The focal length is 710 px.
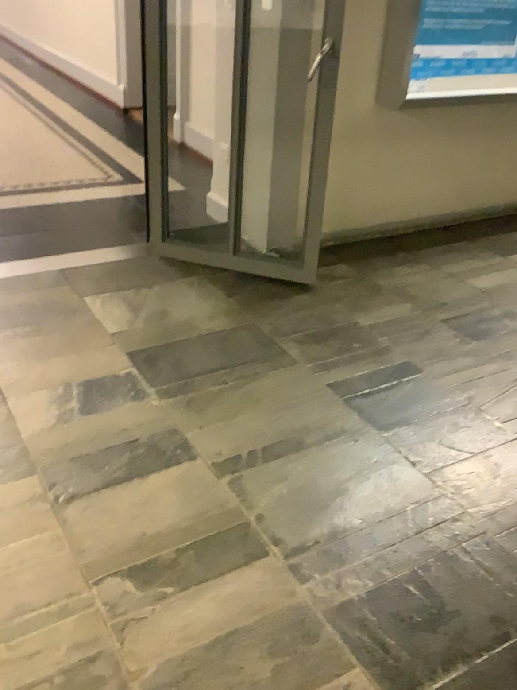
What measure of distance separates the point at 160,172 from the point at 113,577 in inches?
91.4

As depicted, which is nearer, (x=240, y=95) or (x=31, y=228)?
(x=240, y=95)

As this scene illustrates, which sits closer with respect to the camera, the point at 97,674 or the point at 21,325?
the point at 97,674

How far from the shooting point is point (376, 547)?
1.91m

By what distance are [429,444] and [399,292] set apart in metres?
1.17

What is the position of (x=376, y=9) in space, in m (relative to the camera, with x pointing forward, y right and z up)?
(3.20, 0.55, 1.55)

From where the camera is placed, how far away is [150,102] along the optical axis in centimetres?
342

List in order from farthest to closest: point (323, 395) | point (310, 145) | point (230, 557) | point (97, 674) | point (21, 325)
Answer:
1. point (310, 145)
2. point (21, 325)
3. point (323, 395)
4. point (230, 557)
5. point (97, 674)

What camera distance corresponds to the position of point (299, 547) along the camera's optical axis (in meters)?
1.90

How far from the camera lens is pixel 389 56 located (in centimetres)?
332

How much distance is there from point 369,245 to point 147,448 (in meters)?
2.07

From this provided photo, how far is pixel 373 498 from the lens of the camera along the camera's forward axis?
2089mm

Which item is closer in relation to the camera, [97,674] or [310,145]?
[97,674]

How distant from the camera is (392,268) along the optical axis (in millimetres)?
3588

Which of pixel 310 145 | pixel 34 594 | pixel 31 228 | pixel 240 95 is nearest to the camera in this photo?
pixel 34 594

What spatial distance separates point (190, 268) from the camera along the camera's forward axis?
3.40 metres

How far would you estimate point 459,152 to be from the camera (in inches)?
157

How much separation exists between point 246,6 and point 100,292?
53.0 inches

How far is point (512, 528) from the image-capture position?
2010mm

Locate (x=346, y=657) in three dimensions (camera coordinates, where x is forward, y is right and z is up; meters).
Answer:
(1.62, 0.20, -0.70)

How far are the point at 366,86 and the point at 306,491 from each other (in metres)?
2.17

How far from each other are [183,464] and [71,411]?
0.46m

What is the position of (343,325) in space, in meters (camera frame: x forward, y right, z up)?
(3.02, 0.36, 0.08)
